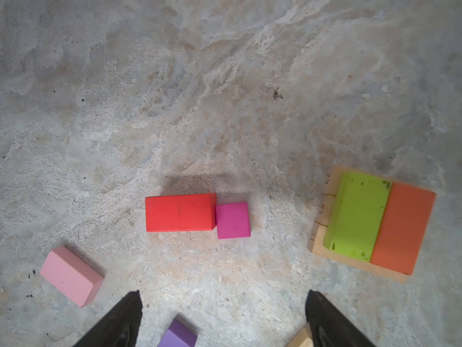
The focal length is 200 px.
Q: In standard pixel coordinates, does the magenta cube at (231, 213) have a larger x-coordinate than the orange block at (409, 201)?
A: no
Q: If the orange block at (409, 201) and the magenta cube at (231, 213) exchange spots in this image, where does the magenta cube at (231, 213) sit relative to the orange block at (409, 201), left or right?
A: right
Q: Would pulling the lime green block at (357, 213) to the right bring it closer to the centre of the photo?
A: no
